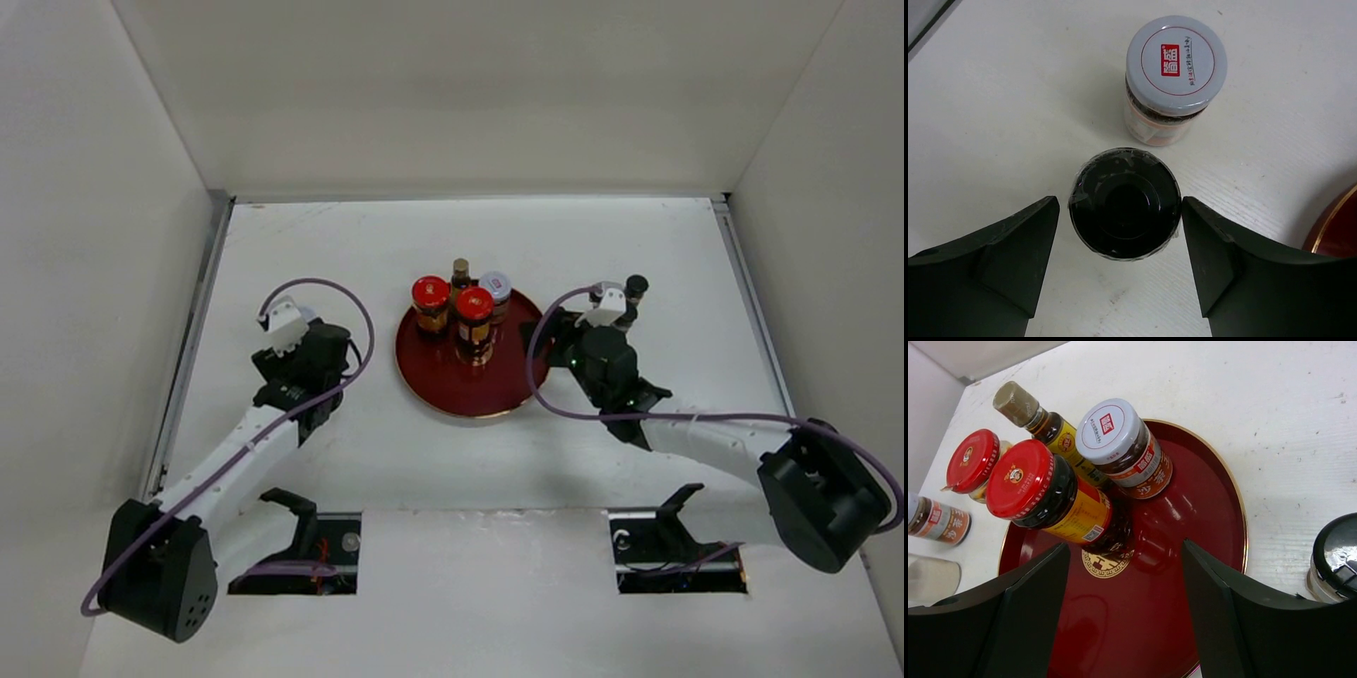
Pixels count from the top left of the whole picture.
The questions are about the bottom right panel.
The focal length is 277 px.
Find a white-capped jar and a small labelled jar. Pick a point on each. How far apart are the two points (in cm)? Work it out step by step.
White-capped jar: at (1118, 435), depth ≈ 22.7 cm
Small labelled jar: at (933, 520), depth ≈ 41.1 cm
Offset across the image ≈ 29.9 cm
Depth offset = 41.1 − 22.7 = 18.4 cm
Straight-line distance = √(offset across the image² + depth offset²) = √(29.9² + 18.4²) = 35.1 cm
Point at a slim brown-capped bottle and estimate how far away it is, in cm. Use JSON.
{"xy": [1020, 403], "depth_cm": 22.7}
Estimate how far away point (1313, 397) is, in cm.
26.2
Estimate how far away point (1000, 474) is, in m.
0.217
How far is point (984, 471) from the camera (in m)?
0.243
